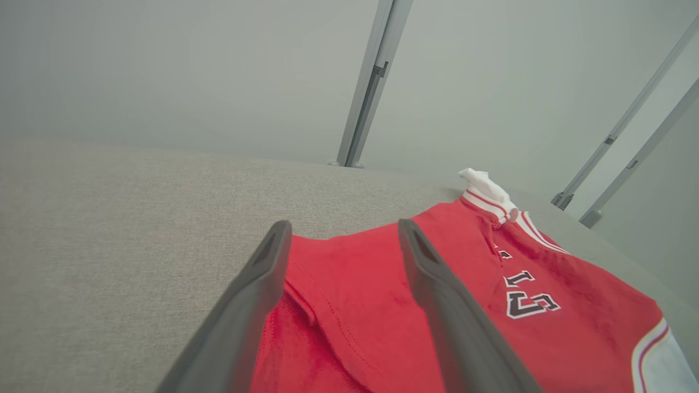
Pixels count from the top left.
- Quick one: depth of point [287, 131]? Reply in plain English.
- Around 613 millimeters.
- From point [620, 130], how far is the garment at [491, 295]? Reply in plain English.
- My estimate is 1144 millimeters.
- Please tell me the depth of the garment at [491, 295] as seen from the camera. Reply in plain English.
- I'd say 232 millimeters.
